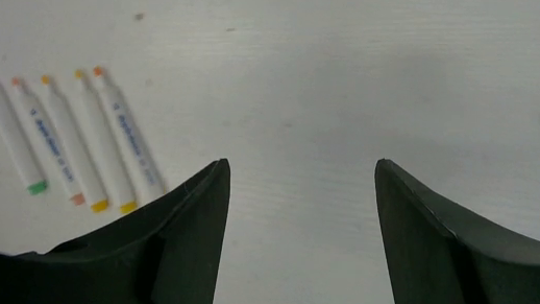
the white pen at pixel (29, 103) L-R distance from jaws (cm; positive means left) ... +21.1
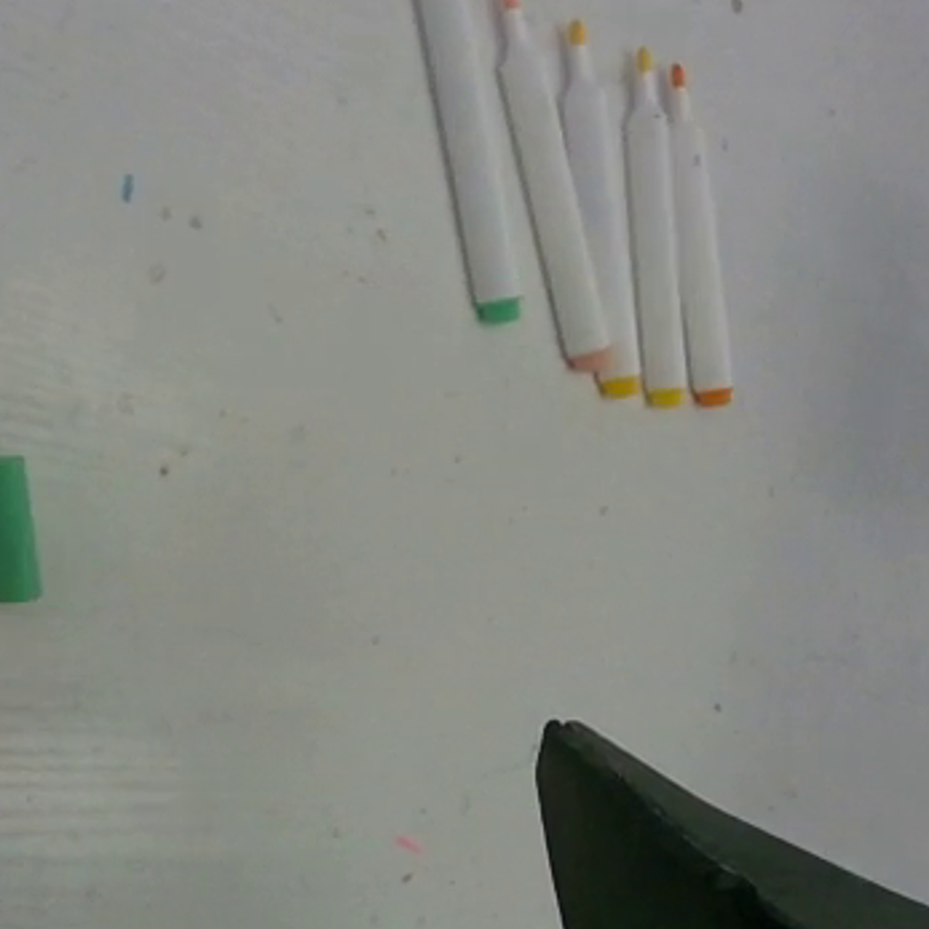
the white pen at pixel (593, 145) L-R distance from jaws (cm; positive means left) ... -9.0
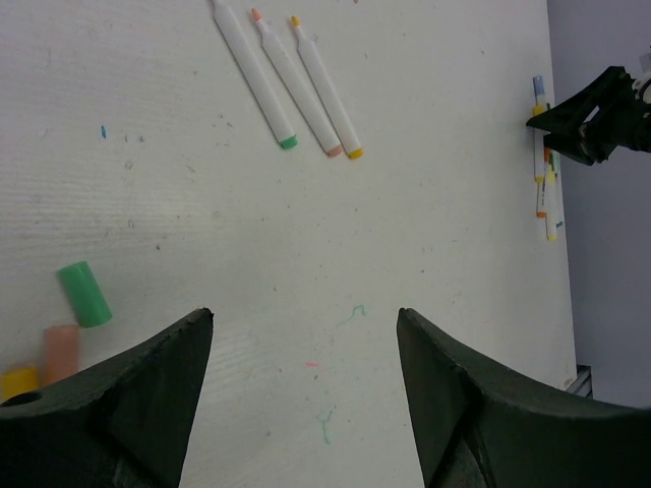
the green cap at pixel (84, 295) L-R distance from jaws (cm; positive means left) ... +10.6
